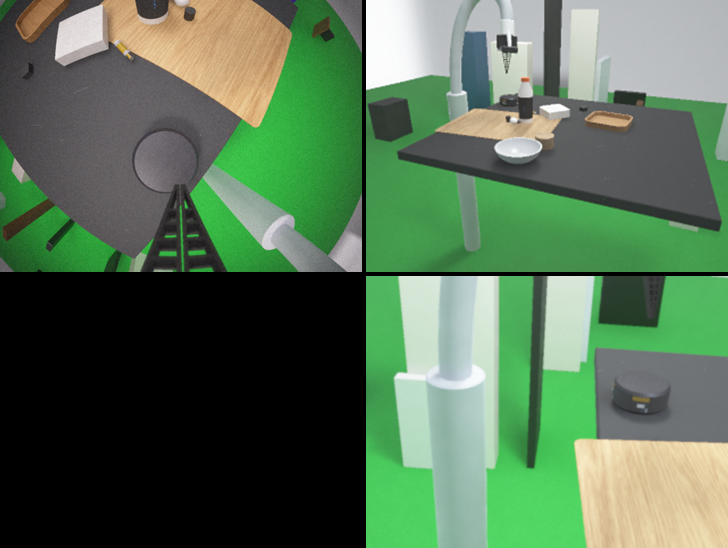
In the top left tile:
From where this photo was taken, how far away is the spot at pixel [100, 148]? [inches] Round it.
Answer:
8in
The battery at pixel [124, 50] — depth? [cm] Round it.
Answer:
20cm
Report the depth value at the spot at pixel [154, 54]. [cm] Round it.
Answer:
21cm
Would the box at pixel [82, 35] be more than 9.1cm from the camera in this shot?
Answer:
yes
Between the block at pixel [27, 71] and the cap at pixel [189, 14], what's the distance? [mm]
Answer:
317mm
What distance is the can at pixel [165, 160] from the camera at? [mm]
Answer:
187mm
